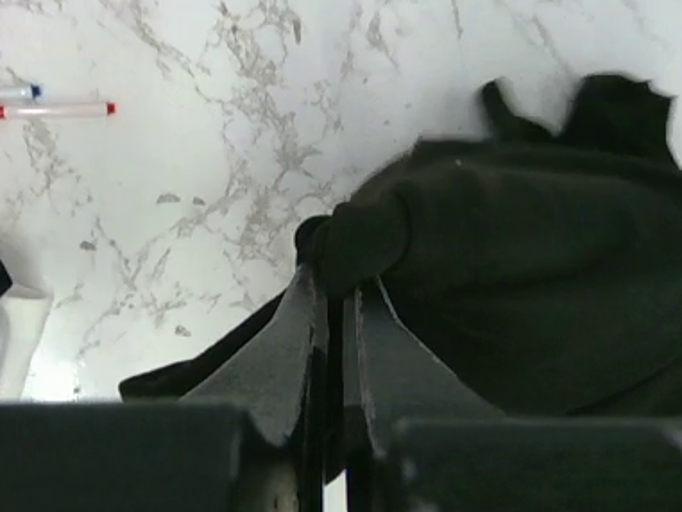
Pick the nearer of the point at (x=525, y=298) and the point at (x=264, y=104). the point at (x=525, y=298)
Between the point at (x=464, y=246) and the point at (x=145, y=230), which is at greater depth? the point at (x=145, y=230)
Report the depth value at the point at (x=630, y=233). about 18.4 cm
What's the range from the camera to the point at (x=348, y=76)? about 53.3 cm
distance camera the point at (x=647, y=238) about 18.7 cm
